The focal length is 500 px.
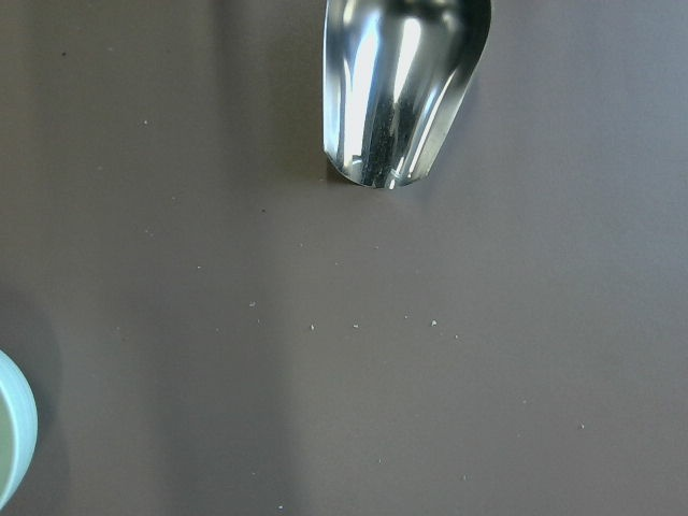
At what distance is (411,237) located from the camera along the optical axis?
1.091ft

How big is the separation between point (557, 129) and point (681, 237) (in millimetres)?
111

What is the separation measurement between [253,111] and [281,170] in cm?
4.3

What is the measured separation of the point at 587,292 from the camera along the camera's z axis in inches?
13.17

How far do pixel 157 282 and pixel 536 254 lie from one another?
25.5 centimetres

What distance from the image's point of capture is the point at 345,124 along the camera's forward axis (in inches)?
12.29

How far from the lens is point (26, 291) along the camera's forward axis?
1.080 ft

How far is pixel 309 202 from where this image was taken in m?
0.33

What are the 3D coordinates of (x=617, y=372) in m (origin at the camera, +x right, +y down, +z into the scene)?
(0.185, 0.079, 0.336)

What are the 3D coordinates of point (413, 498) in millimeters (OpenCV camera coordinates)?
(47, 164, 336)

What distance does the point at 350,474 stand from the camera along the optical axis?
1.098ft

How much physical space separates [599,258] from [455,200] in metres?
0.10

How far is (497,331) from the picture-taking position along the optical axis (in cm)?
33.4

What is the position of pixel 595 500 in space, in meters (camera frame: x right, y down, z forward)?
(0.171, 0.167, 0.337)

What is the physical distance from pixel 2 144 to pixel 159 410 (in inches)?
8.06

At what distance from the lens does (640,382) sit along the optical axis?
1.103ft

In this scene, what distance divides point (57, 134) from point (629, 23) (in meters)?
0.39

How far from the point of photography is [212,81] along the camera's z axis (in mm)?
328
